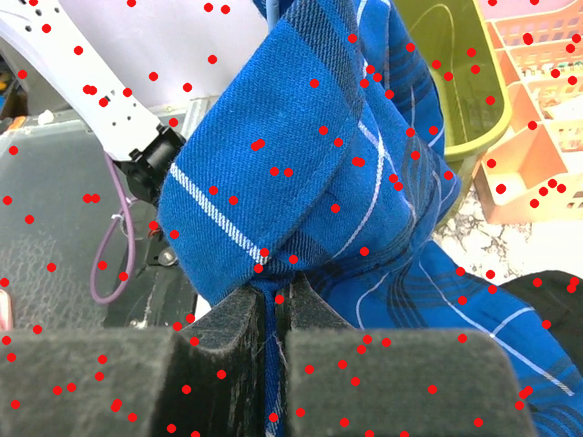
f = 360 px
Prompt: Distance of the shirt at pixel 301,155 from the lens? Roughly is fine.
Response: 0.11m

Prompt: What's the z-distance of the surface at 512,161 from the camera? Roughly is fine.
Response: 0.47m

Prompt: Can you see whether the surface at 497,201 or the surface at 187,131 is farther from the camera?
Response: the surface at 187,131

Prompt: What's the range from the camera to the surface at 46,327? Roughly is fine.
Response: 0.48m

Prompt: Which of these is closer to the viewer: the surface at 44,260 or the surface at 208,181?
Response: the surface at 208,181

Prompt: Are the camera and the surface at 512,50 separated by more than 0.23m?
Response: yes

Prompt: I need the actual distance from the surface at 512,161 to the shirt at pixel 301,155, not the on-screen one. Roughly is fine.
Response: 0.47m

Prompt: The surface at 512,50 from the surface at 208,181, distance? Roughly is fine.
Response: 0.58m

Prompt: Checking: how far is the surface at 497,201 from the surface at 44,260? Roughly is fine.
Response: 0.65m

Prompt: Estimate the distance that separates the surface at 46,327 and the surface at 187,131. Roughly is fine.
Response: 0.40m

